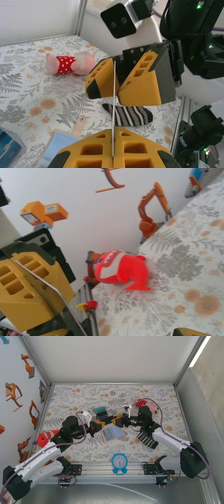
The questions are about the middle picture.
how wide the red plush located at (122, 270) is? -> 8.8 cm
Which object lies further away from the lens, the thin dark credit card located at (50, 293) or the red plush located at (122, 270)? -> the red plush
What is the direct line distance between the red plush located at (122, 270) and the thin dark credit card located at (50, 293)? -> 40.0 cm
